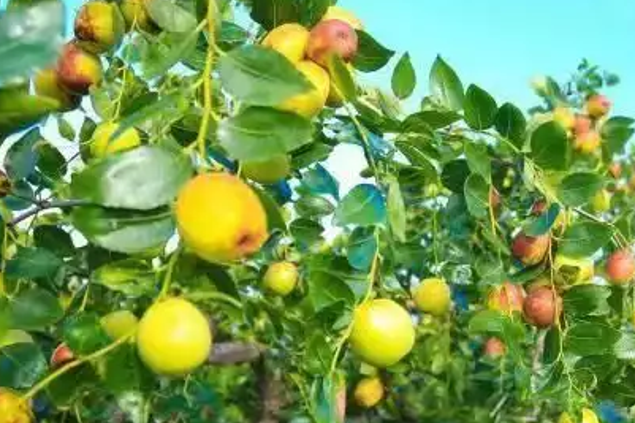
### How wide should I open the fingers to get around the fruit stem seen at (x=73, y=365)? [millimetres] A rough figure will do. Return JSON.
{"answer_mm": 2}

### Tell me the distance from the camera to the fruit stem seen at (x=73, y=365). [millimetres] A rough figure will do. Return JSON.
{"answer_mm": 264}

